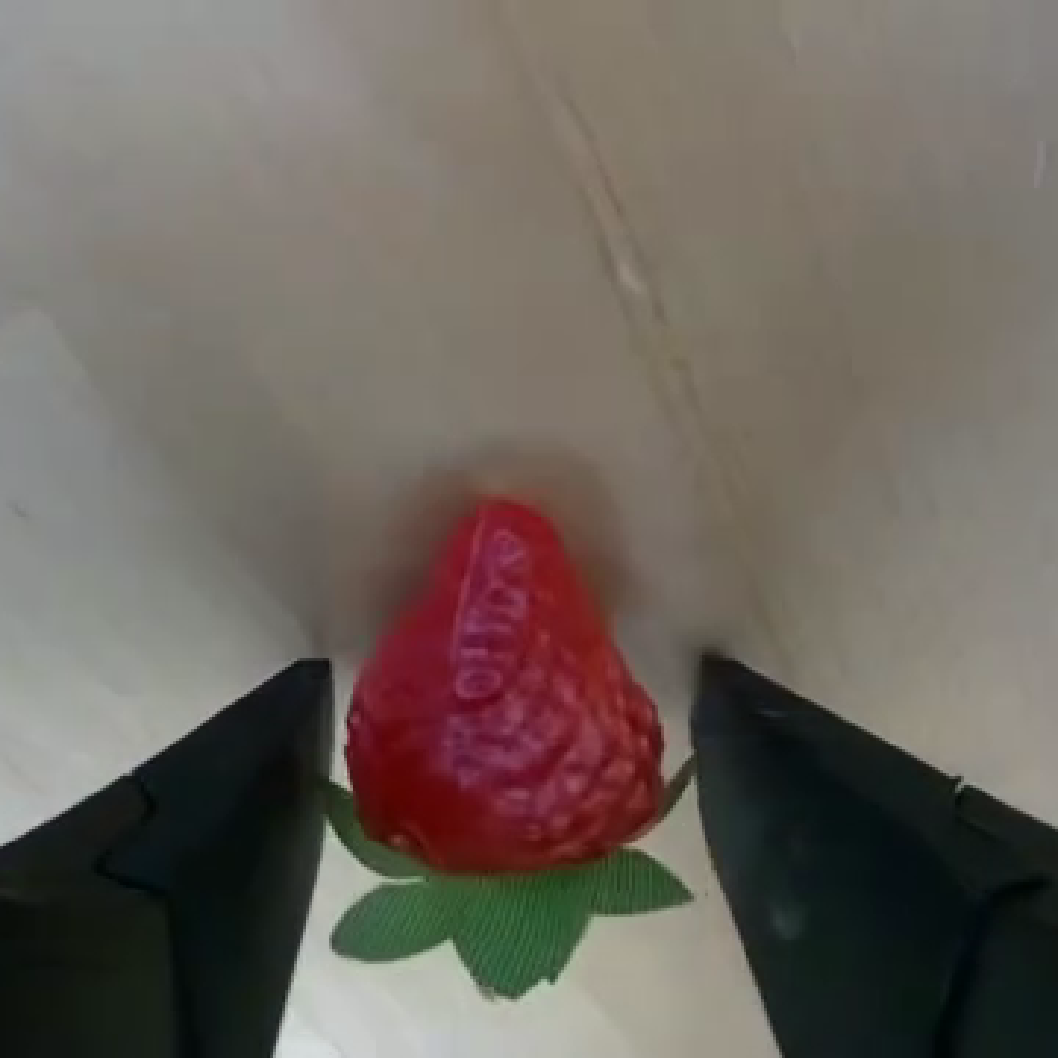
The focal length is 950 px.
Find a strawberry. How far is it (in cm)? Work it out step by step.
Location: (504, 736)
Edges: (416, 599), (561, 862)
Size in pixels = √((561 - 416)² + (862 - 599)²) = 300 px
Real size ≈ 2.9 cm
Depth = focal length · real size / size in pixels = 950 · 2.9 / 300 = 9.2 cm
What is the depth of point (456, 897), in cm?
10.7
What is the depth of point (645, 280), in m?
0.082
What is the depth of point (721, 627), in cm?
10.1
